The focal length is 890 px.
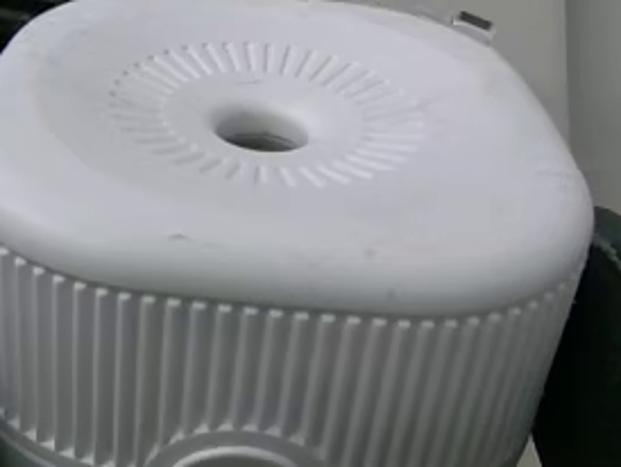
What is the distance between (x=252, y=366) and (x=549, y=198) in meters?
0.03

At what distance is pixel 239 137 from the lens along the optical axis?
3.60 inches

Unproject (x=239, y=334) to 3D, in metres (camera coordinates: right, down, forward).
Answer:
(-0.005, 0.007, 0.067)

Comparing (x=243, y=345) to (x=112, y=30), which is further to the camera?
(x=112, y=30)

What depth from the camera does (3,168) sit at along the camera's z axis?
2.66 inches

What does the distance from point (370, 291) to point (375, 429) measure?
1.2cm

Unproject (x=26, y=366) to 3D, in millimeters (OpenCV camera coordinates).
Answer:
(-23, 11, 70)

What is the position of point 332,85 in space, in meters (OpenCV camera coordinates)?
(0.002, -0.016, 0.096)

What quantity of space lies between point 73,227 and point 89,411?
16 millimetres

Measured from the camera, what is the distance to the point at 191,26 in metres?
0.10

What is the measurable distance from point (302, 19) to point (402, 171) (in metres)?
0.04

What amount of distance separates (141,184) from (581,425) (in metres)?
0.05

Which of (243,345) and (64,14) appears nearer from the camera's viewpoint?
(243,345)

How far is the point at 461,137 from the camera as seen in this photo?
0.284ft

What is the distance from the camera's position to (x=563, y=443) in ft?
0.29

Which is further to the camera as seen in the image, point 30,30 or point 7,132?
point 30,30

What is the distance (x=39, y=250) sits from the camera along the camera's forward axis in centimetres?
6.4

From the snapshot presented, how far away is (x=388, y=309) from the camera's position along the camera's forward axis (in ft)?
0.22

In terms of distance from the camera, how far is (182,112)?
3.34 inches

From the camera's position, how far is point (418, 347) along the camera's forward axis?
6.9 cm

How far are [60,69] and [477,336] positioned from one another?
0.151 feet
